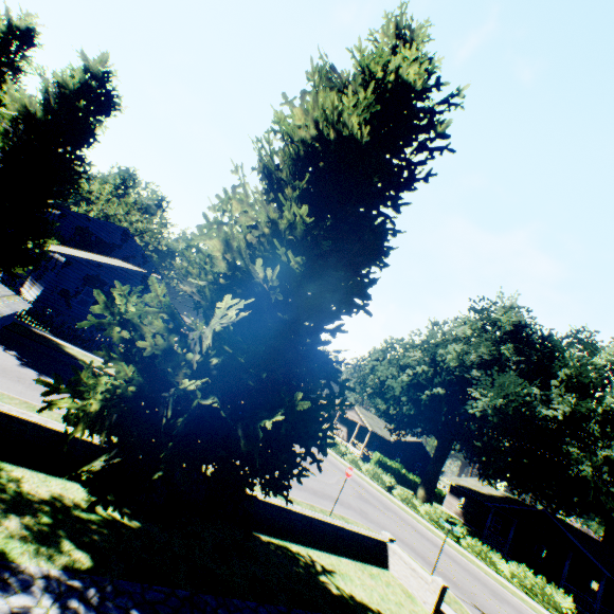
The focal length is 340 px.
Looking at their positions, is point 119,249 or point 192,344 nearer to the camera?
point 192,344

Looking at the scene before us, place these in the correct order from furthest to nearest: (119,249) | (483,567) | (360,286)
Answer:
(119,249) > (483,567) > (360,286)

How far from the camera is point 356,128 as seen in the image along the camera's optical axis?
8.28 m

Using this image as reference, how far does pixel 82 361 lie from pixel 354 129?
8653 millimetres

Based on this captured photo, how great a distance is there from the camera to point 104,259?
26709 millimetres

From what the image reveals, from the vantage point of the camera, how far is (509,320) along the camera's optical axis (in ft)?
107

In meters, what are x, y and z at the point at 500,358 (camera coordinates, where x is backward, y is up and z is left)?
(-35.65, -5.23, -19.90)

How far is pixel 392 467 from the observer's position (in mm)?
46076

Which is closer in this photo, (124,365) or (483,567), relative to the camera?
(124,365)

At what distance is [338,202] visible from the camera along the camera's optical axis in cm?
936

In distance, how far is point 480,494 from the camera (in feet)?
144

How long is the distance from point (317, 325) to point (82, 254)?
24.3m

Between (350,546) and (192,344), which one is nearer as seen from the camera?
(192,344)

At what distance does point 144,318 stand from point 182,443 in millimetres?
2680

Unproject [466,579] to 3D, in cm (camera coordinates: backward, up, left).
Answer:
(-1843, -1437, -839)

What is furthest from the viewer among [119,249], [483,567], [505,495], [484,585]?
[505,495]

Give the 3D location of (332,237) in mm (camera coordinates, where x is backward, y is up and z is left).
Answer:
(-9367, 1937, -705)

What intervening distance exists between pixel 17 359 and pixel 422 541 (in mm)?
23947

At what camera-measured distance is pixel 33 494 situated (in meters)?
6.74

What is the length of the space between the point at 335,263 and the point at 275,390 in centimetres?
404

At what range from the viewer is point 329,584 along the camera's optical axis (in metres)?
9.88

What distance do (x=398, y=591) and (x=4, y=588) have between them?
1208 centimetres

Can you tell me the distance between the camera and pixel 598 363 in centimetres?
3009
